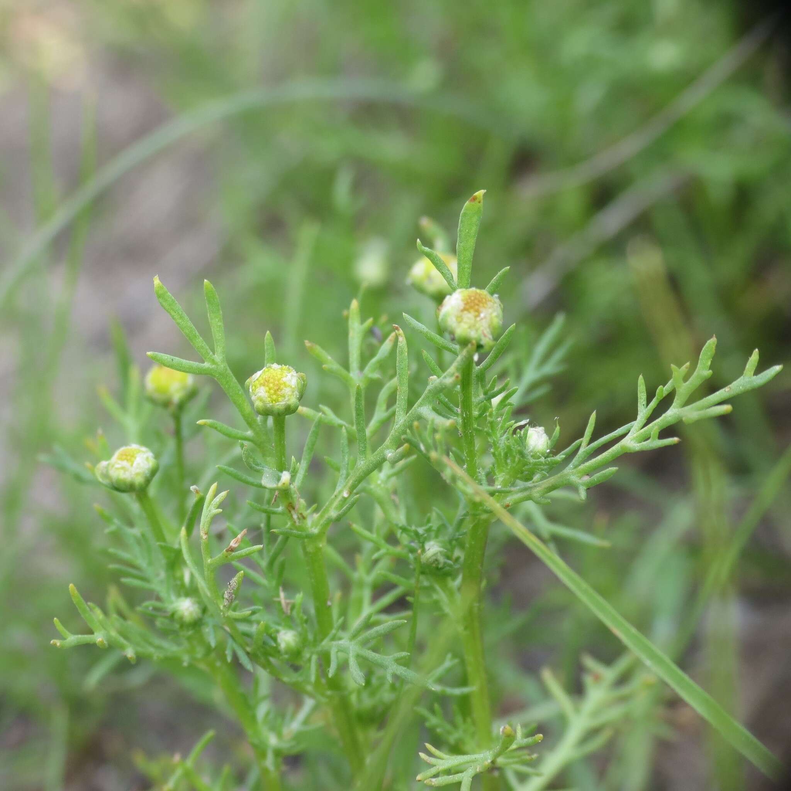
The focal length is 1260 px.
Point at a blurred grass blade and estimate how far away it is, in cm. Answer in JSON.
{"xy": [633, 639], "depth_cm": 10.9}
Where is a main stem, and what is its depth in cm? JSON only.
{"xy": [323, 611], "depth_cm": 11.5}
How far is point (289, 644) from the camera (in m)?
0.11
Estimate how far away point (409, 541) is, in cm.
11.5
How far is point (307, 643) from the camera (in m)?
0.12
